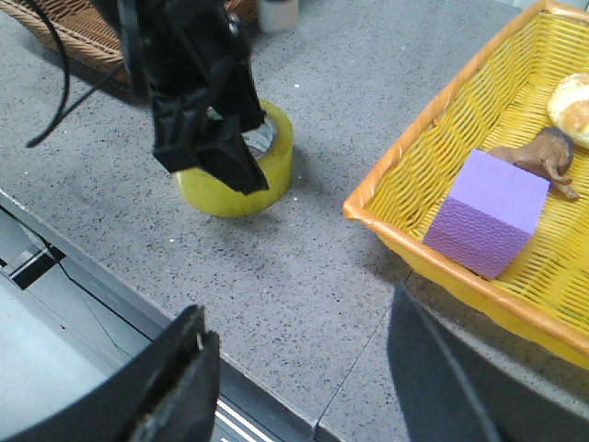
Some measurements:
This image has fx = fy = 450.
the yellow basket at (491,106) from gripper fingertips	418 millimeters.
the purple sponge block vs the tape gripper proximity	The purple sponge block.
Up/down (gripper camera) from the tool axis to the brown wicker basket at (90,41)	Up.
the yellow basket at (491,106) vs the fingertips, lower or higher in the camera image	Higher.
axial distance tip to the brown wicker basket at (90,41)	374 millimeters.
